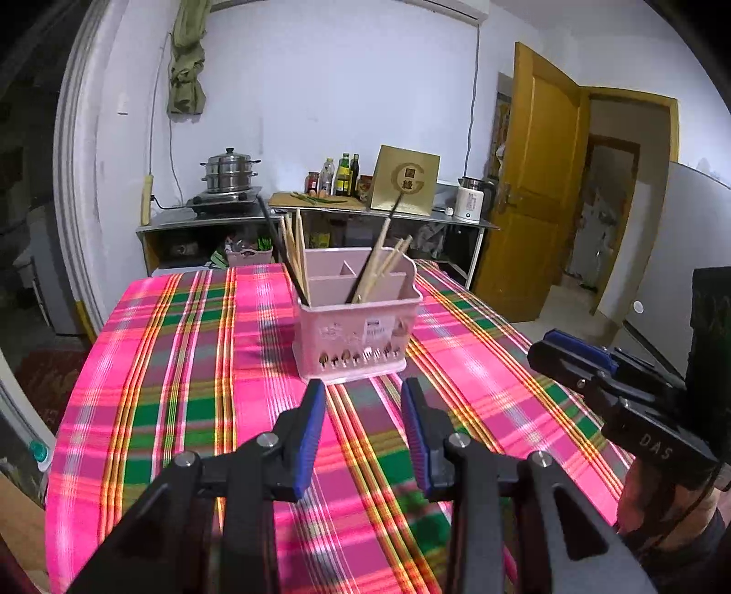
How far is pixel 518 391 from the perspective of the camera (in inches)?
13.97

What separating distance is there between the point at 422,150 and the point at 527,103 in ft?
2.487

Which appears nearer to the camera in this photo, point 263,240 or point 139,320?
point 139,320

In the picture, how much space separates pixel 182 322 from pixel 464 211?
4.437 feet

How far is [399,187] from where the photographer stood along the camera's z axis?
3.914 feet

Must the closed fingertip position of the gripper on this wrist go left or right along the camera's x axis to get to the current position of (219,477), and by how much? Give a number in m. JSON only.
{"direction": "left", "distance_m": 0.039}

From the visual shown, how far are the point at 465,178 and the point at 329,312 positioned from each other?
132.2 cm

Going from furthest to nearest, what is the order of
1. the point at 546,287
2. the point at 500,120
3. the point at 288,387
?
1. the point at 546,287
2. the point at 500,120
3. the point at 288,387

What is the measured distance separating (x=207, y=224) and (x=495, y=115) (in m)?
1.913

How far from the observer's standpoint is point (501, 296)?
5.764 feet

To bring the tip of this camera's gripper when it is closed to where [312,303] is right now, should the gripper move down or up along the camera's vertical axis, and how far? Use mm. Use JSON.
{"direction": "up", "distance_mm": 47}

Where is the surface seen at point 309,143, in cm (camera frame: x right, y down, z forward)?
(-29.3, -96.8, 137.0)

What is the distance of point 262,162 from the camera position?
53.77 inches

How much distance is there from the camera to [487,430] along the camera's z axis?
0.295 meters

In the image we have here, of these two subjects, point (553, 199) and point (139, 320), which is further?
point (553, 199)

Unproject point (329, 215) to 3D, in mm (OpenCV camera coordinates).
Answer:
(-179, -542, 1485)

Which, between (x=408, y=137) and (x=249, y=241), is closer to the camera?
(x=249, y=241)

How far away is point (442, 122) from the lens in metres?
1.423

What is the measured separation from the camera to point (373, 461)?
254 millimetres

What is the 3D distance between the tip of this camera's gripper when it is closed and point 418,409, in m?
0.040

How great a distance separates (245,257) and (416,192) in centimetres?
85.2

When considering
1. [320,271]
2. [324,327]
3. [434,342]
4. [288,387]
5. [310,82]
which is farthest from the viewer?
[310,82]

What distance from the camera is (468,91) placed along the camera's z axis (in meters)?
1.307

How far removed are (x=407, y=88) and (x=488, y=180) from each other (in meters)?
0.840

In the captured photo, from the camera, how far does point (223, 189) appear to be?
1121mm

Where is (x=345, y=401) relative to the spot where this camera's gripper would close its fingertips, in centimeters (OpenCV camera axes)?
(-1.9, 6.8, 18.9)

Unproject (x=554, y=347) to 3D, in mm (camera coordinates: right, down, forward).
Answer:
(109, 19, 131)
